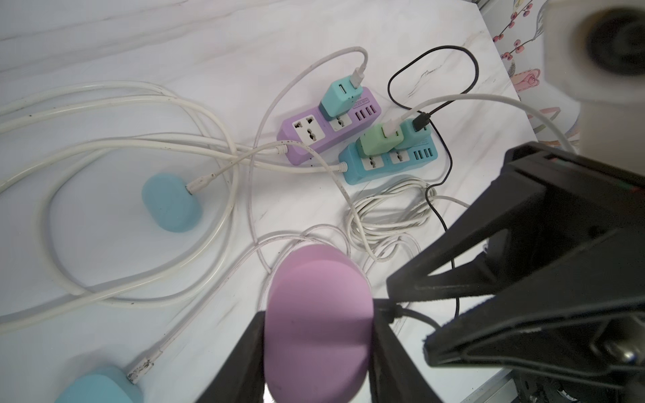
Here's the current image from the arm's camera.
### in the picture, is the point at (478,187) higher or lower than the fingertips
higher

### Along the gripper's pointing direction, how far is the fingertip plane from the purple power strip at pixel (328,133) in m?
0.238

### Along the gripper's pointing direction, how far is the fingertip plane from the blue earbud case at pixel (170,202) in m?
0.128

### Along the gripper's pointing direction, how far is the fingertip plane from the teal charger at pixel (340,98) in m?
0.222

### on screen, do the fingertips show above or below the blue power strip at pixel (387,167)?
below

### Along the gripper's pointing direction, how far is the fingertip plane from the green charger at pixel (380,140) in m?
0.202

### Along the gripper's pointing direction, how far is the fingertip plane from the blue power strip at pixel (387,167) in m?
0.238

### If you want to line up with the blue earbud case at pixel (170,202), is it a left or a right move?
left

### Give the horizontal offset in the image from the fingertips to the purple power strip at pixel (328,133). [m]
0.012 right

